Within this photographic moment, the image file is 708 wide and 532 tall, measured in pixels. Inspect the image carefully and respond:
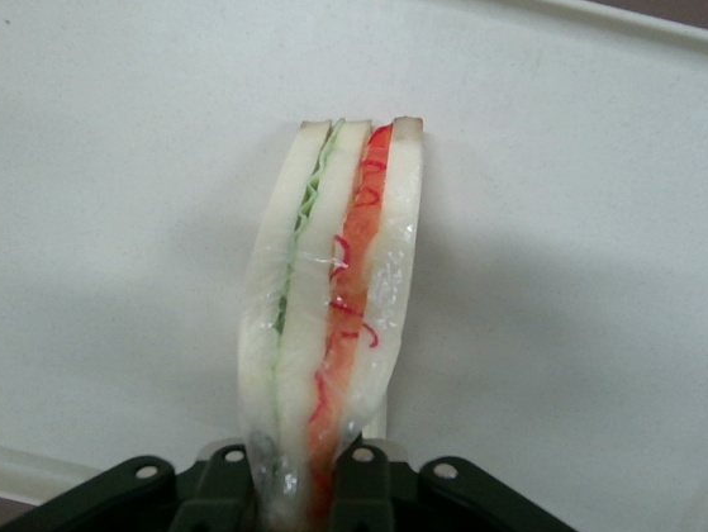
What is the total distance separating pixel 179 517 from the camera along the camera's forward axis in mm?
90

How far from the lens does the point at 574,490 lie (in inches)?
9.05

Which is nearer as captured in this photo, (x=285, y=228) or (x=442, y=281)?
(x=285, y=228)

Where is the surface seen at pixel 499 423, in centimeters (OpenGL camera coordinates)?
(6.6, -7.1, -22.3)

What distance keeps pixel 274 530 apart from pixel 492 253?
0.136 metres

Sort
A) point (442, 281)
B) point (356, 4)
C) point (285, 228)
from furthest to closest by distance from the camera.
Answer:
point (442, 281) → point (356, 4) → point (285, 228)

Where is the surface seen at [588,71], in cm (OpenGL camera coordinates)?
(8.9, 7.4, -18.5)

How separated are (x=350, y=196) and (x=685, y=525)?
22.4cm

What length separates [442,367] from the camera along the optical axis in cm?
21.8

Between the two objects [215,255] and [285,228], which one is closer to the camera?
[285,228]

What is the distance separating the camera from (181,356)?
0.223 metres

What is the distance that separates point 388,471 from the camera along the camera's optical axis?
11.3 cm

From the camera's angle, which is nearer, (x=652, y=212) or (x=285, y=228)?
(x=285, y=228)

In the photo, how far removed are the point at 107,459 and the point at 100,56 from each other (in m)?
0.185

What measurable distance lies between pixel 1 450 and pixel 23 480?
1.8 centimetres

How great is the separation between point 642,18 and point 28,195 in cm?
25.6

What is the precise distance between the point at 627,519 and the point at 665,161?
16.6 centimetres

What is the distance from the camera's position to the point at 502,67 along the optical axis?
18.7cm

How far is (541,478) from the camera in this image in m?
0.229

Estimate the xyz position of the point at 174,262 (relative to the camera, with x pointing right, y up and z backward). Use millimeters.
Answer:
(-78, 1, -212)

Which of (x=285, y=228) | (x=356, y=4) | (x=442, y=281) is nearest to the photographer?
(x=285, y=228)

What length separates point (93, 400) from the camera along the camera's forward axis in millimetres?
232

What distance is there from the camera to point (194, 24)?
188mm
